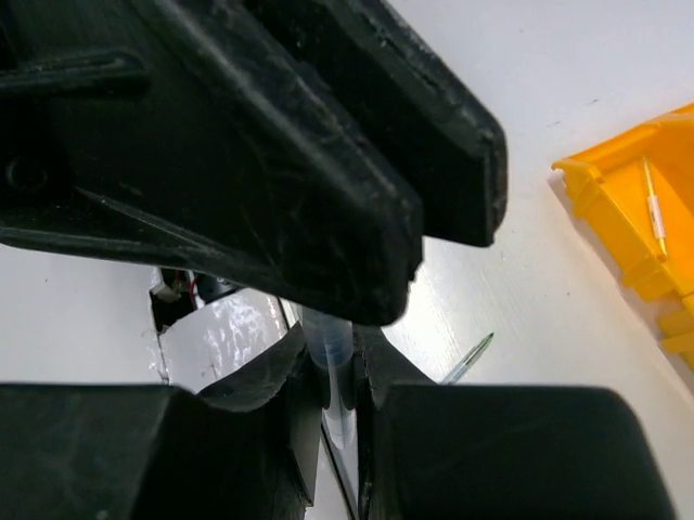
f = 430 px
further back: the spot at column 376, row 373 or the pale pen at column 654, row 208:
The pale pen at column 654, row 208.
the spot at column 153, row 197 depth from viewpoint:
76 millimeters.
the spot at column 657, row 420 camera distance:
389 millimeters.
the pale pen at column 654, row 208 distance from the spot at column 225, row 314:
483 millimeters.
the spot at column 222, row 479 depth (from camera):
39 millimeters.
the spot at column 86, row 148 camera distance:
76 millimeters.
